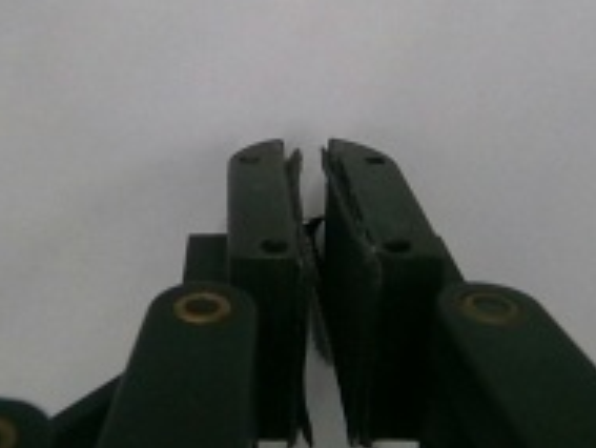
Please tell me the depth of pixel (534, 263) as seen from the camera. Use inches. 4.7in
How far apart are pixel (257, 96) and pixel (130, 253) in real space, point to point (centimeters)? 3.3cm
